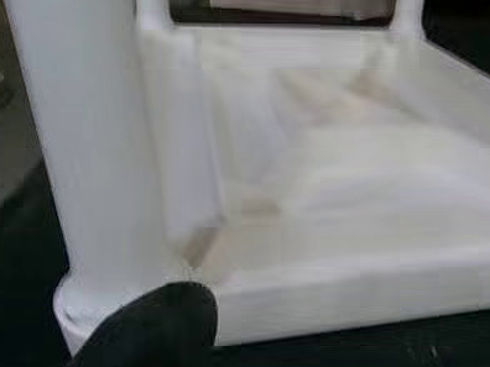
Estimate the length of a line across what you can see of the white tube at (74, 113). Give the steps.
Actual span ~ 3.4 cm
Opposite edges: (36, 121), (145, 101)
Span in the image = sqrt((145 - 36)**2 + (121 - 101)**2) = 111 px
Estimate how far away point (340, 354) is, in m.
0.25
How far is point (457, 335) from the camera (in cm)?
25.8
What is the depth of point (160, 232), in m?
0.19
